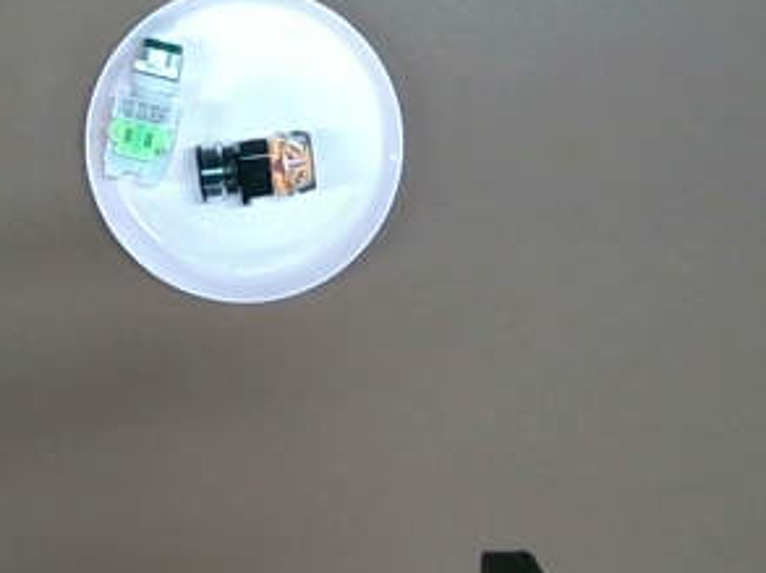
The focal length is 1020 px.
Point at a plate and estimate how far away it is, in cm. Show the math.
Pixel: (275, 64)
Edges: (84, 143), (401, 143)
Span in pixels = 401 - 84 = 317 px
Real span ≈ 18.4 cm
Distance from the camera = focal length × real span / span in pixels = 1020 × 18.4 / 317 = 59.2 cm
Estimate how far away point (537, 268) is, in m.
0.610
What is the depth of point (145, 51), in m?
0.571
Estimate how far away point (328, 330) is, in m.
0.618
